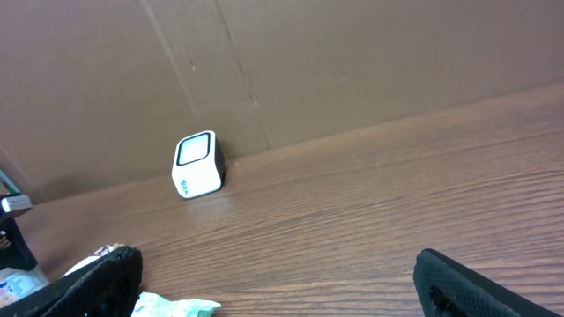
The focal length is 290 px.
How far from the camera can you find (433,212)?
33.7cm

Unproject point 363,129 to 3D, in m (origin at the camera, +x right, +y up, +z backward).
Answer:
(0.176, 0.059, -0.598)

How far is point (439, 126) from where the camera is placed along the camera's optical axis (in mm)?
510

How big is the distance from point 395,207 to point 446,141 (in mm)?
179

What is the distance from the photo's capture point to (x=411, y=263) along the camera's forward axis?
0.943 ft

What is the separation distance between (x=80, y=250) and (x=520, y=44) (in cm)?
86.5

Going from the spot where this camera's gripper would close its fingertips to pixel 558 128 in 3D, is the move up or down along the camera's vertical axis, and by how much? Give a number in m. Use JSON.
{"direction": "up", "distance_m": 0.076}

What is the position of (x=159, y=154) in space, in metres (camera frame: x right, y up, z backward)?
(-0.305, 0.007, -0.722)

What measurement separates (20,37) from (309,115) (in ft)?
2.16

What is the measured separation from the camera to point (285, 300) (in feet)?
0.97

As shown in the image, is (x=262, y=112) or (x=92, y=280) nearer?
(x=92, y=280)

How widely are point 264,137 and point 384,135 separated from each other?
0.844 feet

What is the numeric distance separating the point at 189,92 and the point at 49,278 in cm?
42.2

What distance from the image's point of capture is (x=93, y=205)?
2.294 ft

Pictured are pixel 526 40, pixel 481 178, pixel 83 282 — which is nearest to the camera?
pixel 83 282

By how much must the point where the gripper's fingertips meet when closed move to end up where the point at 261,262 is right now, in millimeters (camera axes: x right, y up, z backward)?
(-22, -96, -259)

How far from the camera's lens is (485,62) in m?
0.51

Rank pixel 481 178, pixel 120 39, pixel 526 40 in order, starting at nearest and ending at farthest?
pixel 481 178 < pixel 526 40 < pixel 120 39

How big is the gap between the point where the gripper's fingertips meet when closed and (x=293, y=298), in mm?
229

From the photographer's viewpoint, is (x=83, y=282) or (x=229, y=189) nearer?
(x=83, y=282)

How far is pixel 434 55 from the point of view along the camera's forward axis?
51.8cm

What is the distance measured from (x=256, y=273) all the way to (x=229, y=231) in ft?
0.35

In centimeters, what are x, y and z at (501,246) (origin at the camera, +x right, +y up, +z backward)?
(21.5, -8.6, -27.3)

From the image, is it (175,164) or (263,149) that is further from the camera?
(263,149)

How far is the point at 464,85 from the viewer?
53.4 centimetres

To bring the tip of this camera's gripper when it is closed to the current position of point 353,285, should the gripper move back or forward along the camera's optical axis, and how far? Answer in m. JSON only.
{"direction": "forward", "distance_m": 0.191}

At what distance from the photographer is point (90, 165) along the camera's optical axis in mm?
778
